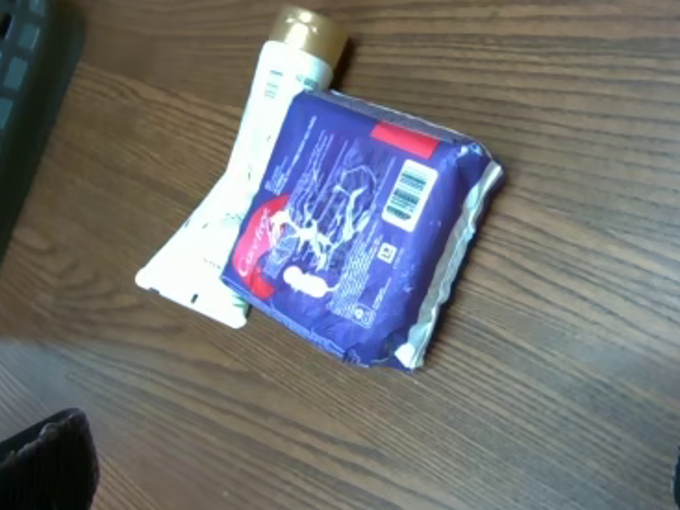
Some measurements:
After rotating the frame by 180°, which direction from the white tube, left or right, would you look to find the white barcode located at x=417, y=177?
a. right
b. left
b. left
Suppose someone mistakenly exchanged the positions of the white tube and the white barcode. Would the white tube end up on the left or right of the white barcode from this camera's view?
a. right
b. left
a. right
